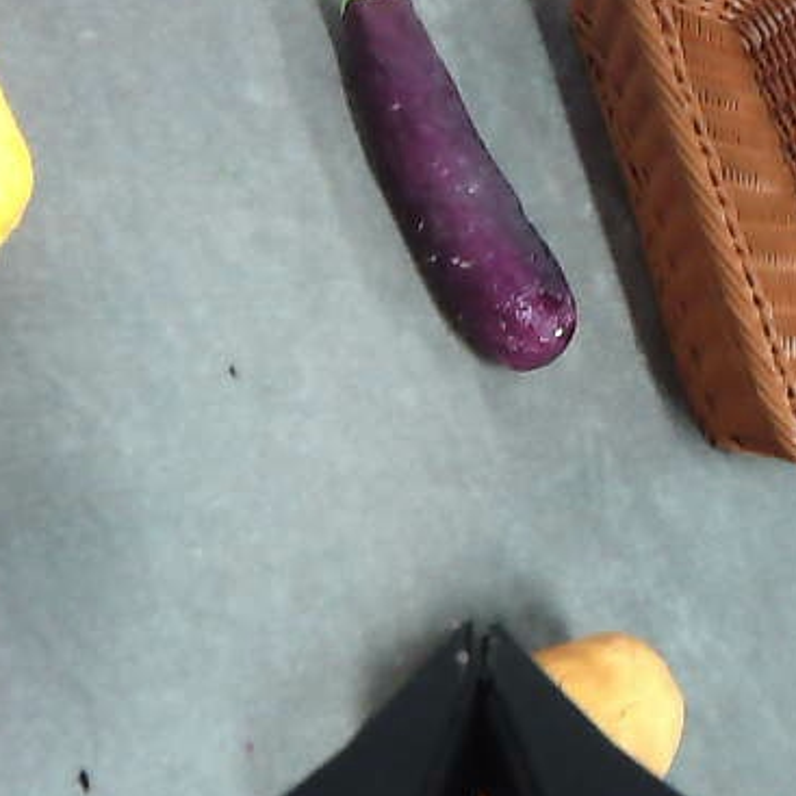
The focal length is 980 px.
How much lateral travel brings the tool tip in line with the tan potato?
right 0.039 m
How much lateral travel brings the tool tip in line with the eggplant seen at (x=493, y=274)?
right 0.005 m
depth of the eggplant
approximately 0.337 m
